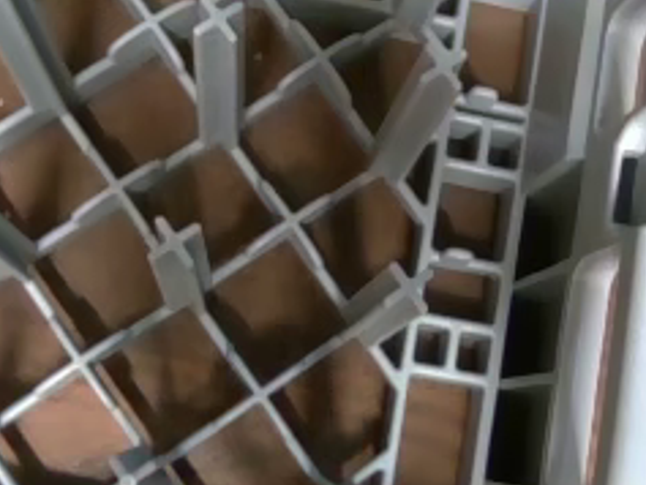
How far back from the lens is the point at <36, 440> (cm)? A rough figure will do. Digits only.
27
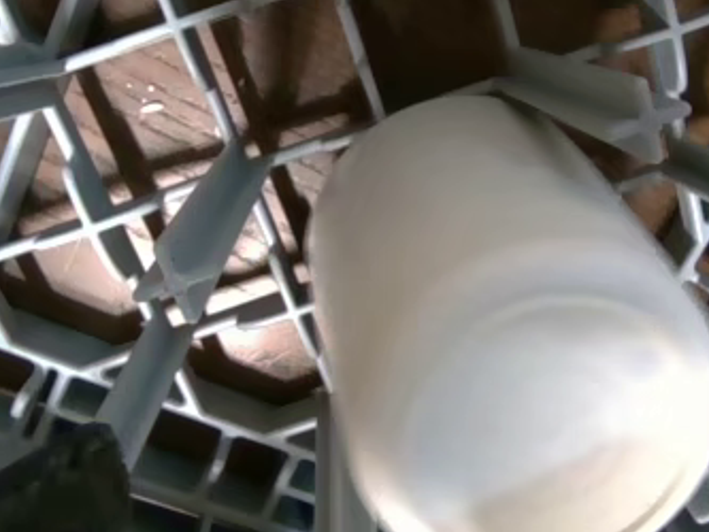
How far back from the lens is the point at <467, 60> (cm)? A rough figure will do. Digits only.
18
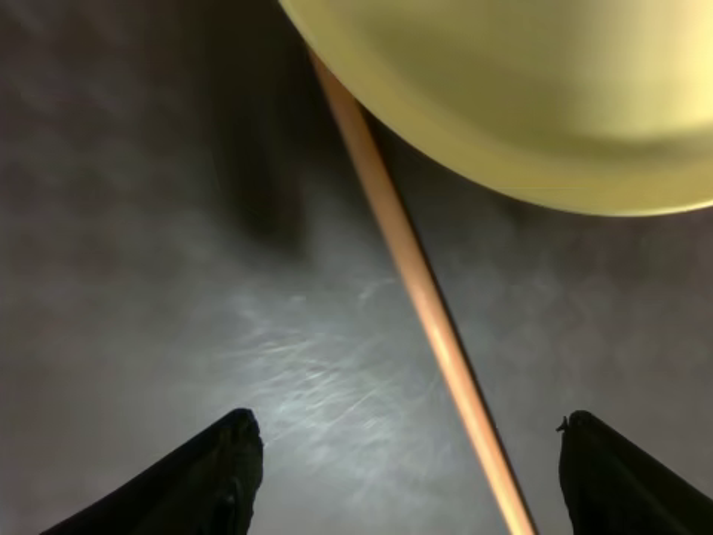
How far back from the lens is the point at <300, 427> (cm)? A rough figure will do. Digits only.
15
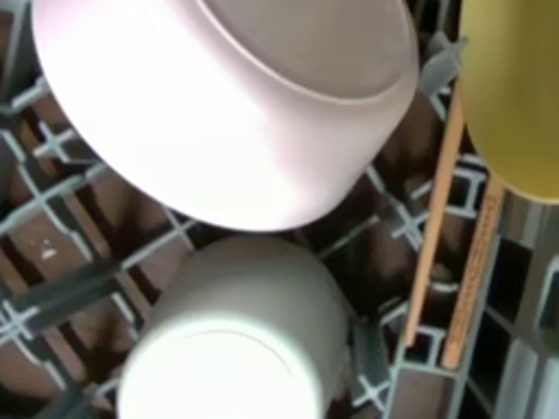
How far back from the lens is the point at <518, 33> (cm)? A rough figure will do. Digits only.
24
